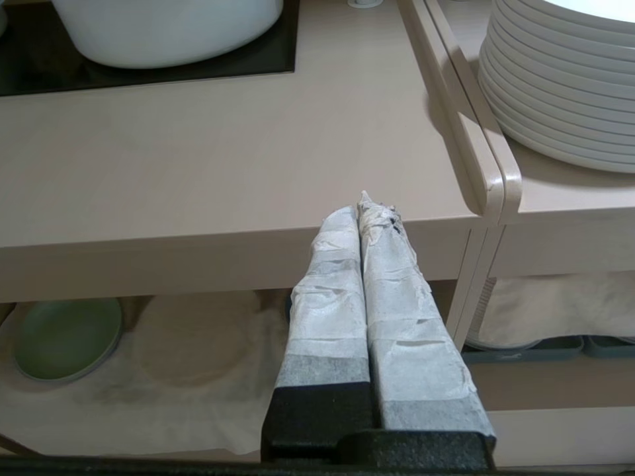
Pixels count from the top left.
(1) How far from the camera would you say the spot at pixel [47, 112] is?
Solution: 500 mm.
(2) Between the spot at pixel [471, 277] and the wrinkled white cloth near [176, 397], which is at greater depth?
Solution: The wrinkled white cloth near [176, 397].
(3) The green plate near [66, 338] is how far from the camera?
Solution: 775 mm.
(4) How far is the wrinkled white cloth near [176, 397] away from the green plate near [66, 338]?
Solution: 250 mm.
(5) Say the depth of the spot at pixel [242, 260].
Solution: 367 mm.
